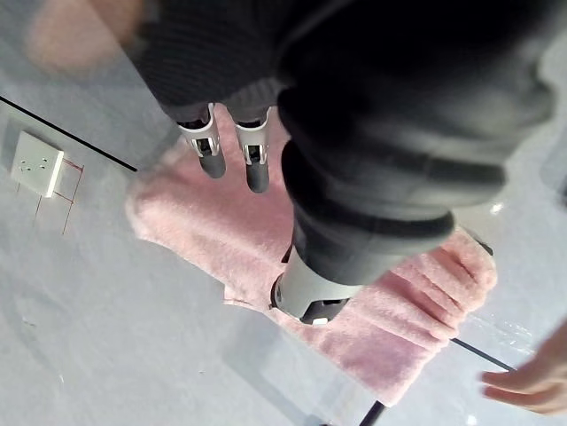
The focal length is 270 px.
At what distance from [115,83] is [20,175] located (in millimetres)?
230

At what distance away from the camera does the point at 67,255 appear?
1.442 ft

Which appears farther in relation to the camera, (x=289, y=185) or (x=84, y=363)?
(x=84, y=363)

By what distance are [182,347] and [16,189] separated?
14.86 inches

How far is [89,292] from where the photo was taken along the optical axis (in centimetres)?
44.2

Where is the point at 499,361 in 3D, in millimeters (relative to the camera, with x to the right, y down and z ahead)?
(260, 177, 339)

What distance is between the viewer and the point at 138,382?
0.447 m

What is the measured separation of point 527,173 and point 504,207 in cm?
4.4

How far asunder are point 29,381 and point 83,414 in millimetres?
125

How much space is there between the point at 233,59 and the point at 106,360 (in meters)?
0.563

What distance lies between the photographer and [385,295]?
0.287 metres

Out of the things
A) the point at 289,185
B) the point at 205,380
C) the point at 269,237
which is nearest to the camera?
the point at 289,185

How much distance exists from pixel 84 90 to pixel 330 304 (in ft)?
1.566

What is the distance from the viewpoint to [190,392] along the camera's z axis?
43.1 cm

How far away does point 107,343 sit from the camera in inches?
17.65

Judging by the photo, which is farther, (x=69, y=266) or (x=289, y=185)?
(x=69, y=266)

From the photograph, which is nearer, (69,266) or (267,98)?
(267,98)

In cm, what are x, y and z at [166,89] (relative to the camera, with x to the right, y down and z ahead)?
(-3.6, -3.8, 7.7)

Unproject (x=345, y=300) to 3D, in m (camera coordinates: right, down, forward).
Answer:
(0.027, 0.040, 0.136)

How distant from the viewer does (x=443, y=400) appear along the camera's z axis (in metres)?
0.357

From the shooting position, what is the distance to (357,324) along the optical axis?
293 mm

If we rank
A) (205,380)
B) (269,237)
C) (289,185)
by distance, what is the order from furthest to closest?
(205,380), (269,237), (289,185)

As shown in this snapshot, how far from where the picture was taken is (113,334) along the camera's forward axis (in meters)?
0.444
